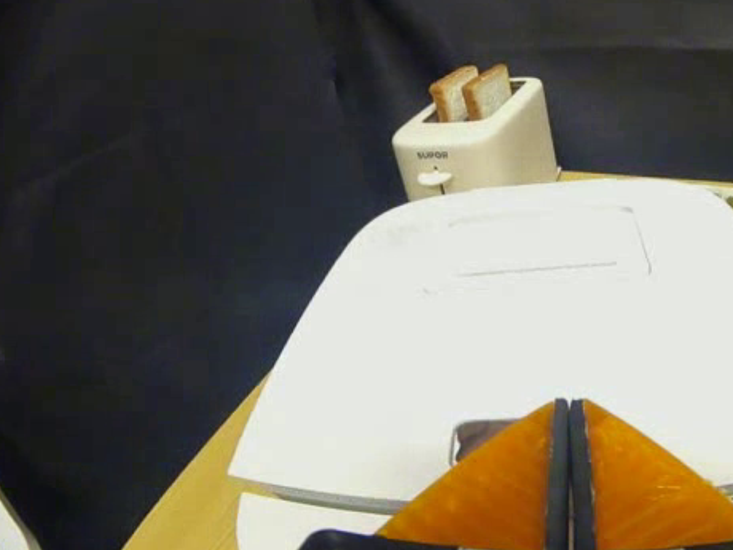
Q: For this image, is the spot at pixel (389,24) less than 0.93 meters away from the camera? Return JSON.
A: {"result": true}
Q: closest to cam between the spot at pixel (687,451) and the spot at pixel (188,144)? Return JSON.
A: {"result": "spot at pixel (687,451)"}
Q: Tell me how far into the scene the spot at pixel (247,11) sits, measured from the camera. Answer in m. Return JSON.
A: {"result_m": 0.682}
